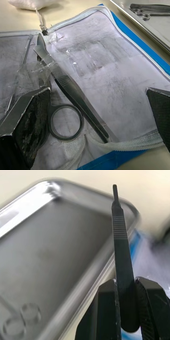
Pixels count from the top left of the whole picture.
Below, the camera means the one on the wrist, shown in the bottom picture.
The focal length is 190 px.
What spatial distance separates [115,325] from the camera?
0.060 meters

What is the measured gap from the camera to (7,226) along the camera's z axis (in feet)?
1.065

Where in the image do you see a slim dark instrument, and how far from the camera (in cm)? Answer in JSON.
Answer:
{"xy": [120, 238], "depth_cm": 11.6}

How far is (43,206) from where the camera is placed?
0.355m

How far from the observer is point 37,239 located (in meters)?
0.300

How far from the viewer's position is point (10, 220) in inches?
12.94

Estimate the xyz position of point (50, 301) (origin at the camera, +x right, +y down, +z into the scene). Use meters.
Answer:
(-0.041, 0.056, 0.226)

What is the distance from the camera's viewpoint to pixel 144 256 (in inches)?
9.89

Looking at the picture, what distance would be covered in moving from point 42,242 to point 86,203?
11.0 cm

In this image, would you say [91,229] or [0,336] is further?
[91,229]

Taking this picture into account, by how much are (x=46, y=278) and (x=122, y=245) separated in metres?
0.162

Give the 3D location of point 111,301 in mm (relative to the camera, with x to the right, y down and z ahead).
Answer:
(10, 18, 71)

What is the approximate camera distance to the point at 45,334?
200 mm

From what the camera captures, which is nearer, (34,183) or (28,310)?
(28,310)

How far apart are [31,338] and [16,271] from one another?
10.0 centimetres

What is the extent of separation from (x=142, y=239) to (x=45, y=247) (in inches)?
5.77

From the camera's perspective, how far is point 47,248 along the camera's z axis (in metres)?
0.285

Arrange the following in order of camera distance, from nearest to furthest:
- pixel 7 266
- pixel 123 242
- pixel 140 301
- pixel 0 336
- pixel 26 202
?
pixel 140 301 → pixel 123 242 → pixel 0 336 → pixel 7 266 → pixel 26 202
